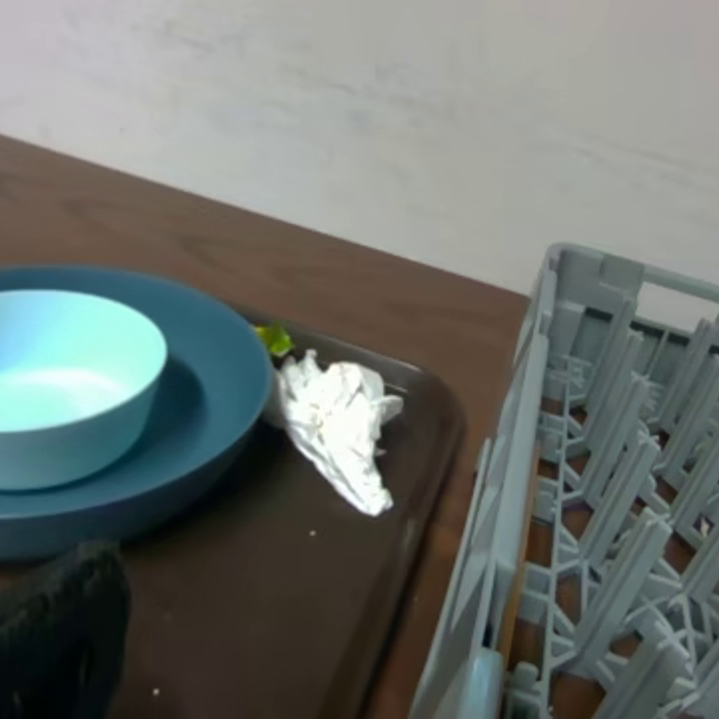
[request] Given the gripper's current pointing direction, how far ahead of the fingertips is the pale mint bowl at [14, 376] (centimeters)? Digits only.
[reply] 23.3
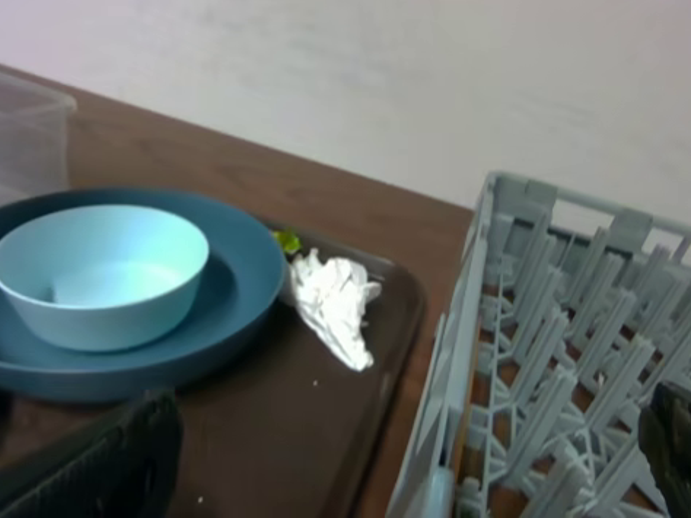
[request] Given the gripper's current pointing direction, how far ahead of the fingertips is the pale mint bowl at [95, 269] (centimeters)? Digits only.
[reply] 23.3
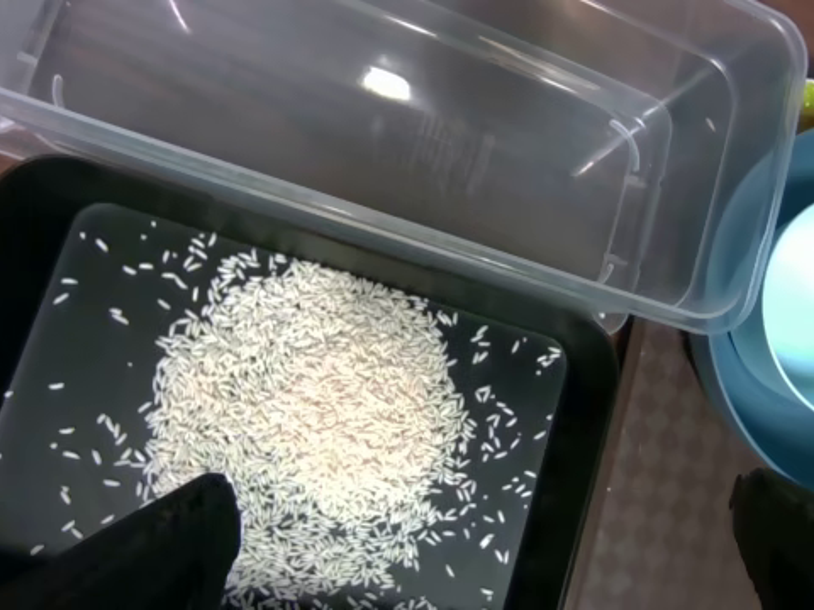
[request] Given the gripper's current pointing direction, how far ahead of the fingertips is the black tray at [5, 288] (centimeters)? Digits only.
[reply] 13.9
